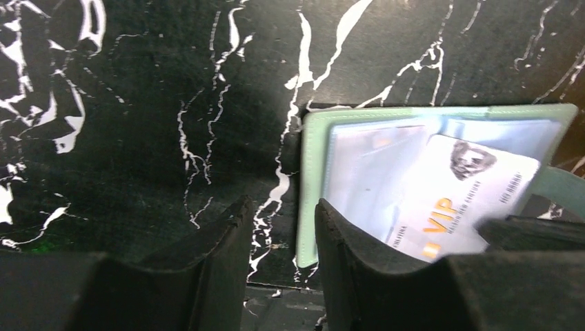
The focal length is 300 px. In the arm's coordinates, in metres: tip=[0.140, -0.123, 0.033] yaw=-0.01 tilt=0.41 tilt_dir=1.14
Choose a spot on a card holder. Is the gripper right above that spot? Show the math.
Card holder: pixel (523, 130)
Going straight down, the gripper lands at: (276, 183)
Error right in the picture ≈ 0.147 m
Error up in the picture ≈ 0.024 m
Picture right, in the arm's axes = (cos(yaw), sin(yaw)) = (cos(-0.01), sin(-0.01)) = (1.000, -0.010)
Picture up, in the arm's axes = (-sin(yaw), cos(yaw)) = (0.010, 1.000)
Move = error right × picture right + error up × picture up = 0.147 × (1.000, -0.010) + 0.024 × (0.010, 1.000) = (0.147, 0.023) m
Target = tip + move = (0.140, -0.123) + (0.147, 0.023) = (0.287, -0.100) m
Length of the move = √(0.147² + 0.023²) = 0.149 m
Lined up (within 0.02 m)? 0.149 ≥ 0.02, so no
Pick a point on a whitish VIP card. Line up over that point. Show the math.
Whitish VIP card: pixel (468, 179)
Going straight down, the gripper lands at: (276, 183)
Error right in the picture ≈ 0.108 m
Error up in the picture ≈ 0.001 m
Picture right, in the arm's axes = (cos(yaw), sin(yaw)) = (cos(-0.01), sin(-0.01)) = (1.000, -0.010)
Picture up, in the arm's axes = (-sin(yaw), cos(yaw)) = (0.010, 1.000)
Move = error right × picture right + error up × picture up = 0.108 × (1.000, -0.010) + 0.001 × (0.010, 1.000) = (0.108, 0.000) m
Target = tip + move = (0.140, -0.123) + (0.108, 0.000) = (0.248, -0.123) m
Length of the move = √(0.108² + 0.000²) = 0.108 m
Lined up to begin with (within 0.02 m)? 0.108 ≥ 0.02, so no
